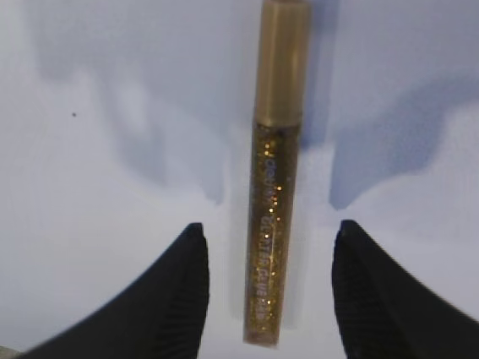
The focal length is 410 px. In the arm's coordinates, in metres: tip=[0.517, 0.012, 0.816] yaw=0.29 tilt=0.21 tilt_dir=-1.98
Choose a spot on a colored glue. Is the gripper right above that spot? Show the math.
Colored glue: pixel (272, 171)
Going straight down, the gripper lands at: (271, 216)
Error right in the picture ≈ -0.001 m
Error up in the picture ≈ 0.016 m
Picture right, in the arm's axes = (cos(yaw), sin(yaw)) = (cos(0.29), sin(0.29)) = (0.958, 0.286)
Picture up, in the arm's axes = (-sin(yaw), cos(yaw)) = (-0.286, 0.958)
Move = error right × picture right + error up × picture up = -0.001 × (0.958, 0.286) + 0.016 × (-0.286, 0.958) = (-0.006, 0.015) m
Target = tip + move = (0.517, 0.012) + (-0.006, 0.015) = (0.511, 0.027) m
Length of the move = √((-0.006)² + 0.015²) = 0.016 m
Lined up (within 0.02 m)? 0.016 < 0.02, so yes
